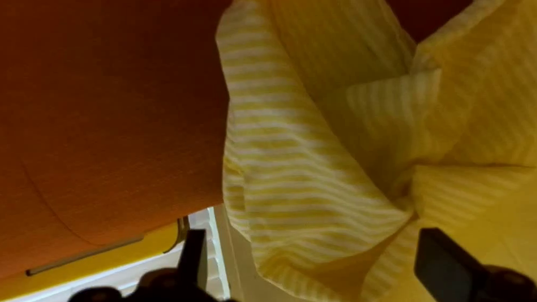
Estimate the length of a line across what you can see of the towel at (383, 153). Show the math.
True size ~ 19.8 cm
Endpoints: (224, 153), (523, 153)
Size in the image = 523 - 224 = 299 px
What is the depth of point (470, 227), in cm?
33.0
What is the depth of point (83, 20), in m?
0.31
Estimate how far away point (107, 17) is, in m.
0.31
